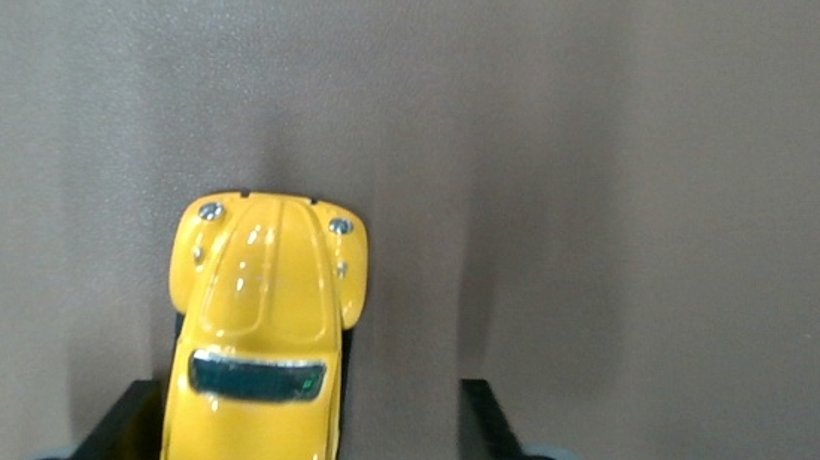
gripper line-up move for the yellow beetle car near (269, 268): left by 0.7 centimeters, up by 4.6 centimeters
